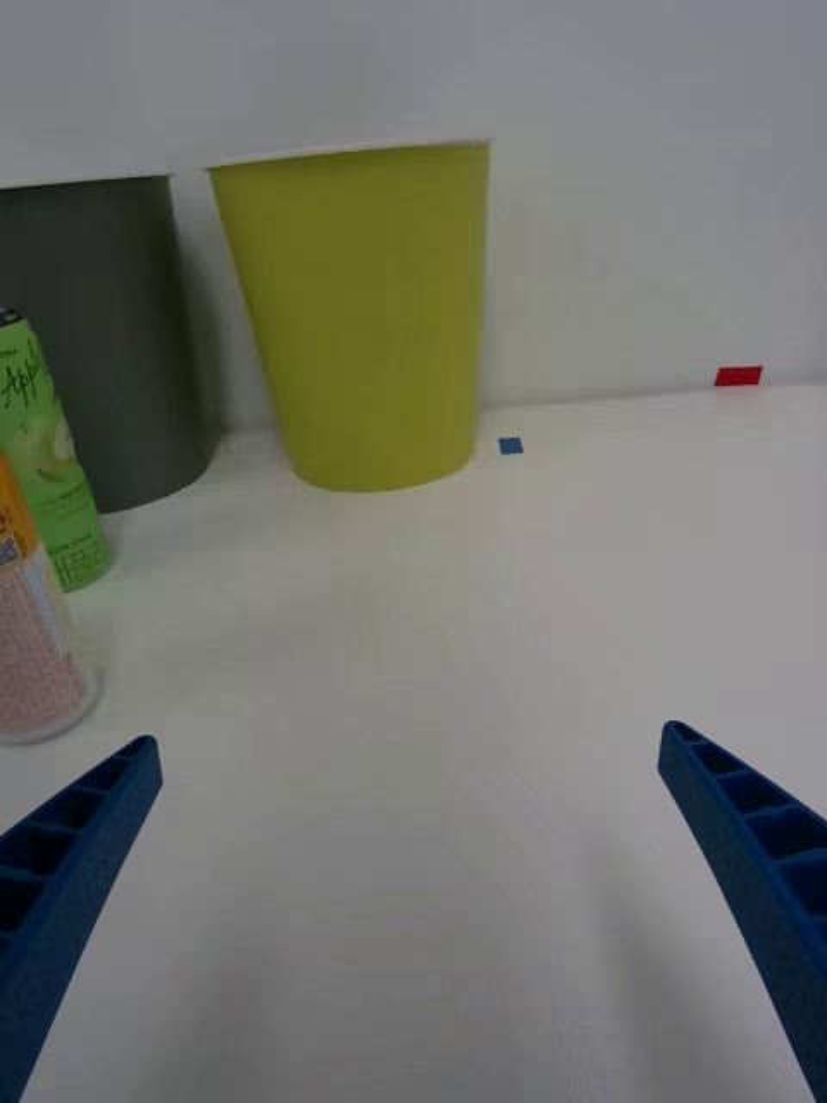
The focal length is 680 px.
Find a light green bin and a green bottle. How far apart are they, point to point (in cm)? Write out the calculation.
Light green bin: at (362, 309), depth ≈ 45.3 cm
Green bottle: at (49, 476), depth ≈ 39.7 cm
Difference in the image plane ≈ 21.7 cm
Depth difference = 45.3 - 39.7 = 5.6 cm
Straight-line distance = sqrt(difference in the image plane^2 + depth difference^2) = sqrt(21.7^2 + 5.6^2) = 22.4 cm
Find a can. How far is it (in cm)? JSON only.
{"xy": [33, 645], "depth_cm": 28.8}
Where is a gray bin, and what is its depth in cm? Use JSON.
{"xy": [95, 345], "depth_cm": 47.7}
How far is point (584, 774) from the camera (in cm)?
27.1
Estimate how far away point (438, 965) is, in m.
0.21
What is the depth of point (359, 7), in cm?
52.0
